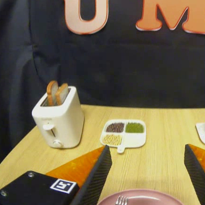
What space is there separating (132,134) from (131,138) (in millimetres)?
23

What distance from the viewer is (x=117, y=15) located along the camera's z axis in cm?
59.3

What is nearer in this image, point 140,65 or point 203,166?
point 203,166

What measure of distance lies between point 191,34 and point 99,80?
1.778ft

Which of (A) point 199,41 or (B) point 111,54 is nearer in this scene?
(A) point 199,41

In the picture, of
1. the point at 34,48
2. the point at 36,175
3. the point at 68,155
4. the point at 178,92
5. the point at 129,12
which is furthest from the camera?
the point at 34,48

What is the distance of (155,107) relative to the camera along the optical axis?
792 mm

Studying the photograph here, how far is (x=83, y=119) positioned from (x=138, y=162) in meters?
0.325

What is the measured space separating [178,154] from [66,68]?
2.515ft

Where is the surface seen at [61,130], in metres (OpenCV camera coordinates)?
(-0.131, 0.101, 0.464)

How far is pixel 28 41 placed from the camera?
80.9 cm

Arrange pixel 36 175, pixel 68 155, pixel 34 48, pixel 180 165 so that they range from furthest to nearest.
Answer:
pixel 34 48, pixel 68 155, pixel 180 165, pixel 36 175

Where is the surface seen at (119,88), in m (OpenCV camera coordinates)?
(0.089, -0.082, 0.811)

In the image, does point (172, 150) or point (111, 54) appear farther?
point (111, 54)

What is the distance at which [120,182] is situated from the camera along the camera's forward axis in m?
0.368

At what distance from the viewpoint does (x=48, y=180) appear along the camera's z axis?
3.26 inches

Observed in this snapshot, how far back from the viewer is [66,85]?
1.827ft

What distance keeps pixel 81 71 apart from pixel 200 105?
0.686 meters

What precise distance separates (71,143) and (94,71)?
0.470 meters

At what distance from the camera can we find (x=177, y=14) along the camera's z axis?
0.487m

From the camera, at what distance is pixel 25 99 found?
0.899 m

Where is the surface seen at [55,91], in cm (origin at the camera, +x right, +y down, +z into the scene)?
(-16.8, -3.8, 52.3)

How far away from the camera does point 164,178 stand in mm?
349
